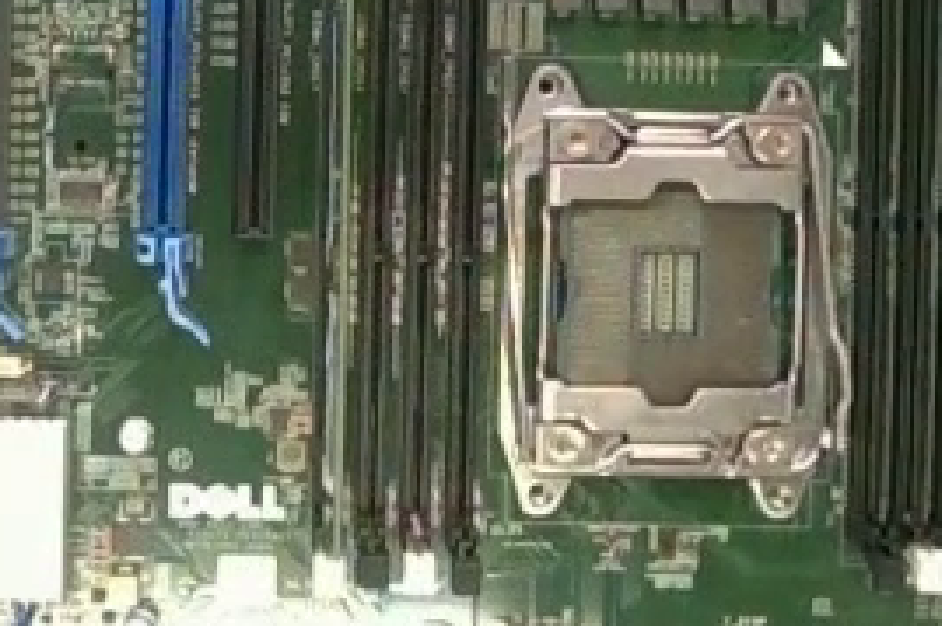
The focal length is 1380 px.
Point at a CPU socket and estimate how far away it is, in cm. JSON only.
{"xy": [674, 316], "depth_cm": 32.2}
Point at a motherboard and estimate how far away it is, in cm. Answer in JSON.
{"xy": [376, 162], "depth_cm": 32.1}
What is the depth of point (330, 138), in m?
0.321
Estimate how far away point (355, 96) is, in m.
0.321
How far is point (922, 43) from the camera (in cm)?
32.3
